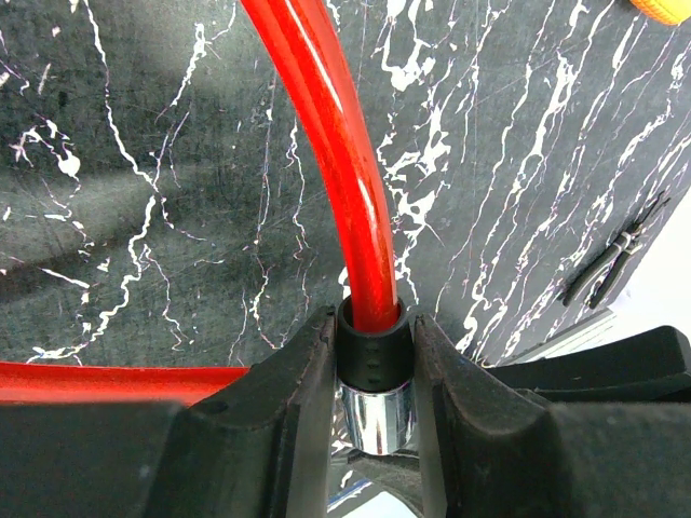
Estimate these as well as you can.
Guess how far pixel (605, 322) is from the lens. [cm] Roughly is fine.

It's 69 cm away.

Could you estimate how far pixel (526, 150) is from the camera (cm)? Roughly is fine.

29 cm.

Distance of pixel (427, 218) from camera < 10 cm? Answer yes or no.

no

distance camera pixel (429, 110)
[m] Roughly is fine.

Estimated at 0.23 m.

